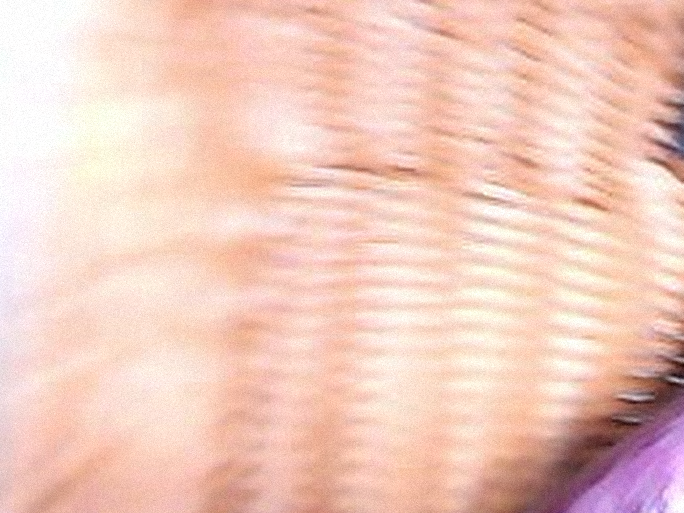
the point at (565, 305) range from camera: 264 mm
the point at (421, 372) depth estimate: 264 mm
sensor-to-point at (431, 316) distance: 267 mm
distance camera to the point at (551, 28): 266 mm
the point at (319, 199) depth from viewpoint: 274 mm
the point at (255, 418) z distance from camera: 264 mm
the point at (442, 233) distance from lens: 270 mm
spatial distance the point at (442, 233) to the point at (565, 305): 32 mm
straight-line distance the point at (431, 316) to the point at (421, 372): 13 mm
